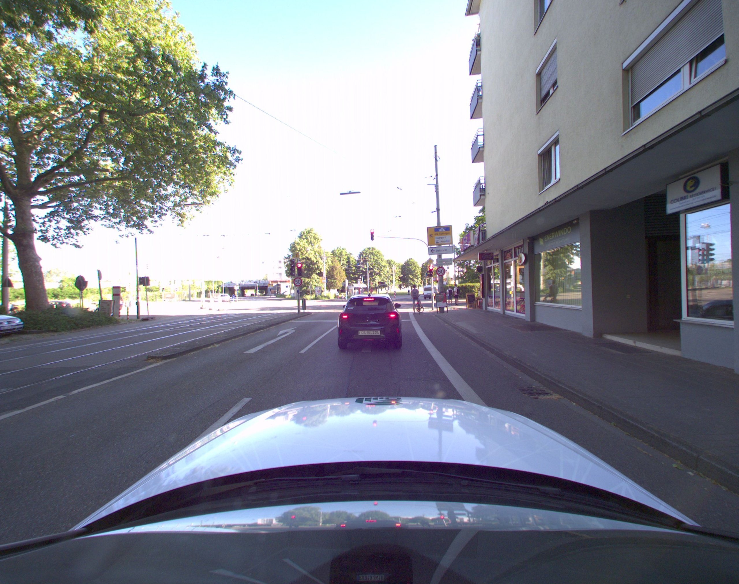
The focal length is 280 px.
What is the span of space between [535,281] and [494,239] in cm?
217

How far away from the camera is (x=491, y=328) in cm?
912

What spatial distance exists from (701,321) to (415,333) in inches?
259

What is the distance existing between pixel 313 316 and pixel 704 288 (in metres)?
15.4

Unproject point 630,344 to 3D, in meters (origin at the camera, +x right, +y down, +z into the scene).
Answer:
(5.66, 1.12, 5.96)

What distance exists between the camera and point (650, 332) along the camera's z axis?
21.5ft

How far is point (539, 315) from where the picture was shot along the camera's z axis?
1008 centimetres

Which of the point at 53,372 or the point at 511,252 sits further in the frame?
the point at 511,252

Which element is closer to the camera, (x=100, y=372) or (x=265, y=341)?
(x=100, y=372)

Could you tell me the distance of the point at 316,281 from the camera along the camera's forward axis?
62629 mm

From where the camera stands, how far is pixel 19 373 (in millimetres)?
5726

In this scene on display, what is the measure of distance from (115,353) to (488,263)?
16.4 m

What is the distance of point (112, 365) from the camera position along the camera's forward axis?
239 inches

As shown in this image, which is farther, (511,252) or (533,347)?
(511,252)

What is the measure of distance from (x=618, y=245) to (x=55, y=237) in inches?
1113

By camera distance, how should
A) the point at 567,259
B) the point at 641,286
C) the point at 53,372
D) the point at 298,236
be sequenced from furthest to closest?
the point at 298,236 > the point at 567,259 > the point at 641,286 > the point at 53,372

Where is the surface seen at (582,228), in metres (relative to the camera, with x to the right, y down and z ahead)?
(5.57, -1.63, 7.19)

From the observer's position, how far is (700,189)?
4.30 meters

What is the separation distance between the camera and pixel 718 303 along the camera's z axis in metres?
4.29

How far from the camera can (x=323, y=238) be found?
6248cm

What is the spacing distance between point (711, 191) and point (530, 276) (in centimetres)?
643

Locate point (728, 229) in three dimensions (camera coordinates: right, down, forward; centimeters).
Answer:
(519, -89, 394)

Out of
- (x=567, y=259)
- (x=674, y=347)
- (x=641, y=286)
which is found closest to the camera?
(x=674, y=347)
